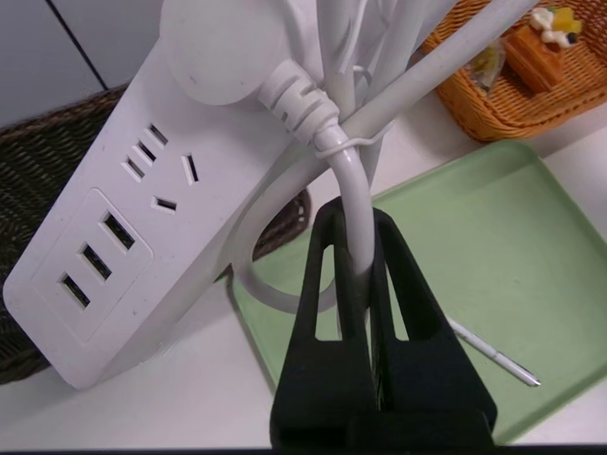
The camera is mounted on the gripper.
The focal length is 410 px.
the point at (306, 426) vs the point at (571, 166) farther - the point at (571, 166)
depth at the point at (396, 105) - 4.1 inches
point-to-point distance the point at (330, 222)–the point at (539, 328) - 14.8 inches
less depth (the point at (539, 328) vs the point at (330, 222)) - the point at (330, 222)
